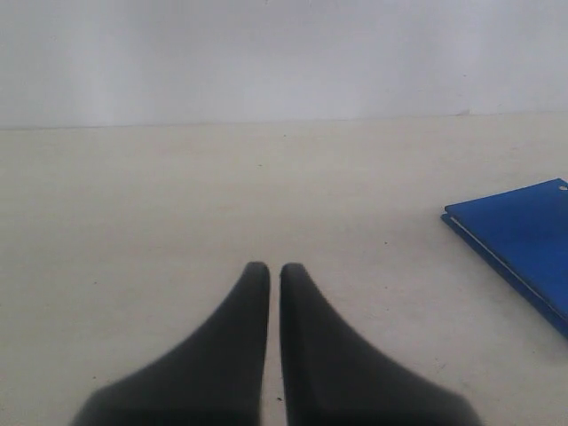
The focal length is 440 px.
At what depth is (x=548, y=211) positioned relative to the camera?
448 mm

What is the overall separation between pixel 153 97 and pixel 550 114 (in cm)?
62.5

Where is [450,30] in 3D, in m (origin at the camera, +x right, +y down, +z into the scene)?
(0.241, -0.233, 0.633)

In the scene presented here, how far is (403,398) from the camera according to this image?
0.186ft

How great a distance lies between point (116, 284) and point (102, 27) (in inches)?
14.77

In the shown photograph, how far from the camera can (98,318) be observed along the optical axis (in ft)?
1.166

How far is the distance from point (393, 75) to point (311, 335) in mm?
643

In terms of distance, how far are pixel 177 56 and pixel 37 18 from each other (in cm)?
18.0

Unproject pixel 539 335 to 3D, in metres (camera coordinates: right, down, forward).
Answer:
(0.194, 0.107, 0.334)

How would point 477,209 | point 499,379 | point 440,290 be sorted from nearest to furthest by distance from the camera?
1. point 499,379
2. point 440,290
3. point 477,209

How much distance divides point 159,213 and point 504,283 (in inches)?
13.70

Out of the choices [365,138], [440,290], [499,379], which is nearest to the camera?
[499,379]

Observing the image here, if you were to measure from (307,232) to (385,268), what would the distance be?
0.088 meters

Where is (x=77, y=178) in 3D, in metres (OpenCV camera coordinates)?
(-0.256, -0.018, 0.551)

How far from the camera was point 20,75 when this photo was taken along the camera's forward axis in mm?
620

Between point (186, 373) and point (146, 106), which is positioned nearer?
point (186, 373)

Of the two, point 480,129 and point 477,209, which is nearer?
point 477,209

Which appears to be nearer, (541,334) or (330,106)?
(541,334)

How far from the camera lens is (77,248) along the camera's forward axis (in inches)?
17.04

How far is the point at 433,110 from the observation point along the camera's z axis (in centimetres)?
70.8

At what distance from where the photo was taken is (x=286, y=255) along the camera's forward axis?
0.418 meters

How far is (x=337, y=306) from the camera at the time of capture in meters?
0.361

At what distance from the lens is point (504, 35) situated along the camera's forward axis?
0.643m
